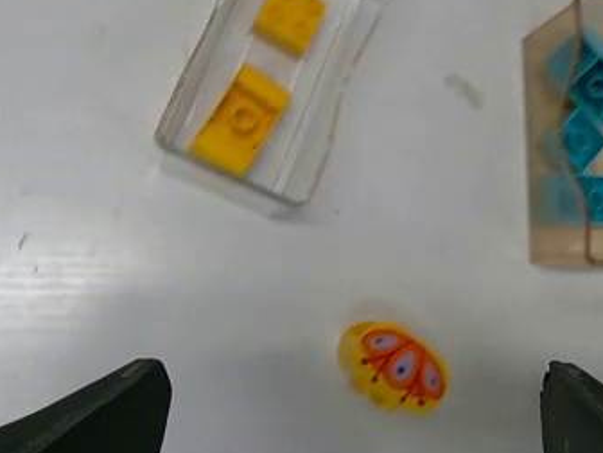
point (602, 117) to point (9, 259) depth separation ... 7.2 centimetres
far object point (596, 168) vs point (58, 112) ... Point (596, 168)
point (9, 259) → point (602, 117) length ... 36.4 centimetres
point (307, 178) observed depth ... 42.4 centimetres
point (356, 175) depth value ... 43.2 centimetres
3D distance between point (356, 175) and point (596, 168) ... 17.4 centimetres
